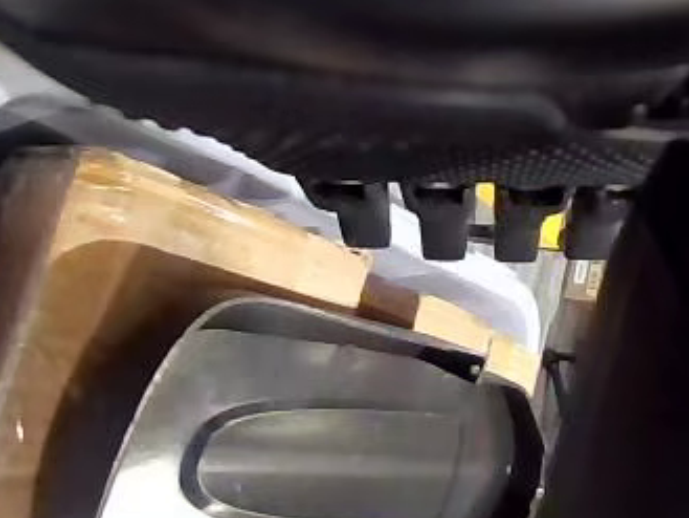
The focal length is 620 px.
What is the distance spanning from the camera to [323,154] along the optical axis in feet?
0.257

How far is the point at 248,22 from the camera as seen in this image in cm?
5.3

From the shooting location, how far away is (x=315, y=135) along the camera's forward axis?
0.229 ft

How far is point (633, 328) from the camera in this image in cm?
4.8

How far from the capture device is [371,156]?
7.7 cm

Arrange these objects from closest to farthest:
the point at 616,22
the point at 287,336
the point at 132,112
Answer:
the point at 616,22 < the point at 132,112 < the point at 287,336

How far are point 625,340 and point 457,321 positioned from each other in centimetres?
35.2

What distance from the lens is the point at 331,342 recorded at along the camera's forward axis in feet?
0.958

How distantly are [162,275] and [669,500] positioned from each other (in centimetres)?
23.3

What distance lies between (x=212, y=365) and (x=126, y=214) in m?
0.063

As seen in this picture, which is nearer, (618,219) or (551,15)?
(551,15)

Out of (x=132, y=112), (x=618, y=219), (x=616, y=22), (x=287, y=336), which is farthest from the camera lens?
(x=287, y=336)

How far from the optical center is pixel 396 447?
316 millimetres

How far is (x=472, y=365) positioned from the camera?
34.1 cm

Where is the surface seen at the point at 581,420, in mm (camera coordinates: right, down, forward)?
(22, 15, 54)

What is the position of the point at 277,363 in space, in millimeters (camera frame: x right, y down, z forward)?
(-27, 45, 271)

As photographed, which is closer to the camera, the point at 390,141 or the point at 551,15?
the point at 551,15

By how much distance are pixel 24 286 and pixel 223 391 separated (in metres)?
0.074

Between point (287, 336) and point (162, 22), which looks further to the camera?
point (287, 336)

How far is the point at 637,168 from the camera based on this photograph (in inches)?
2.74

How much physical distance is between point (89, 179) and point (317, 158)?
182 millimetres

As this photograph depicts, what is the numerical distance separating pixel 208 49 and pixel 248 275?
234mm

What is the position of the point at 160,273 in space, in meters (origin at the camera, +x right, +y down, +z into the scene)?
(-0.068, 0.007, 0.256)
